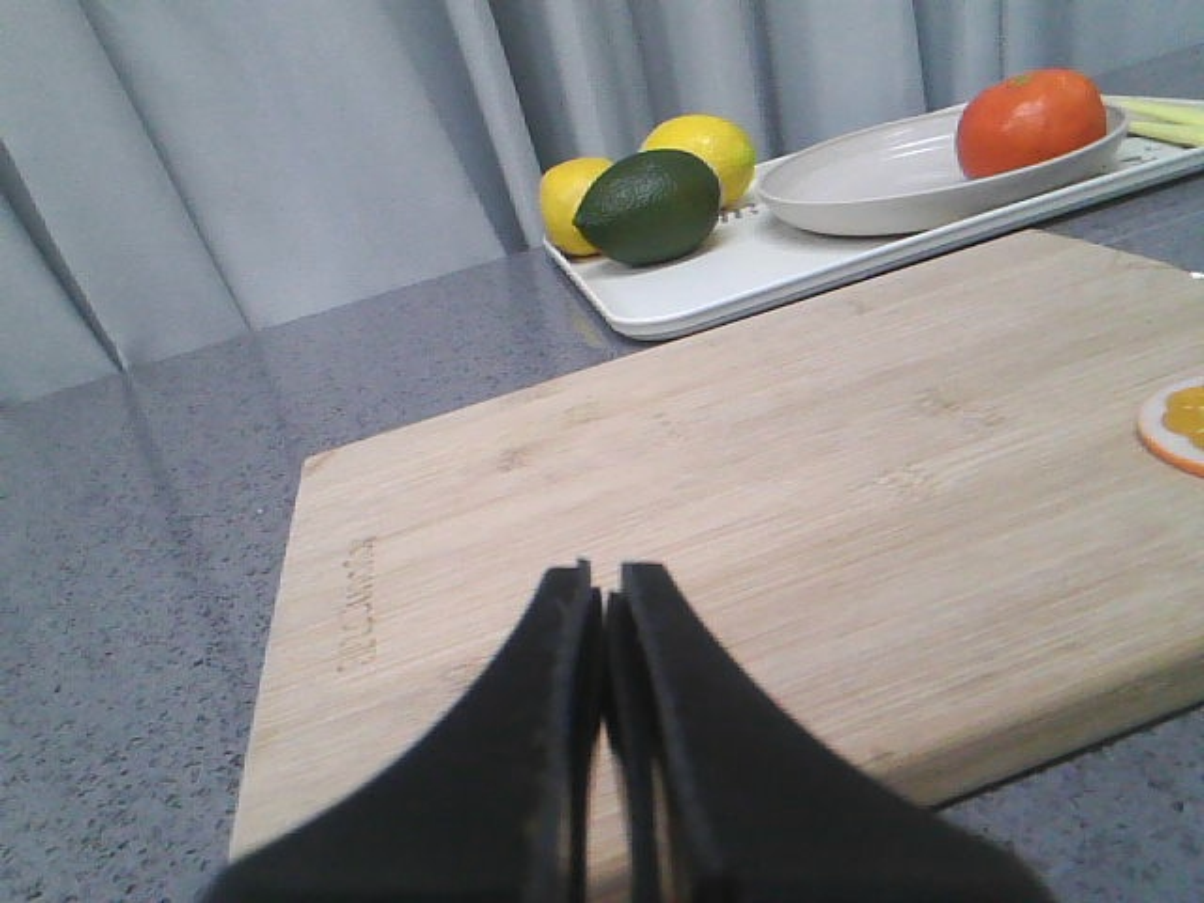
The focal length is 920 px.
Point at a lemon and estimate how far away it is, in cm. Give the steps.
Location: (567, 183)
Endpoints: (563, 251), (577, 158)
Apparent size = √((577 − 563)² + (251 − 158)²) = 94 px
Actual size ≈ 6.1 cm
Depth = focal length × actual size / apparent size = 920 × 6.1 / 94 = 59.7 cm
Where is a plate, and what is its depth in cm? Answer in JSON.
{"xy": [885, 179], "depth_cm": 60.0}
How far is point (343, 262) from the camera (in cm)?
66.5
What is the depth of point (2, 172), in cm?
59.3
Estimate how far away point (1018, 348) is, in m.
0.307
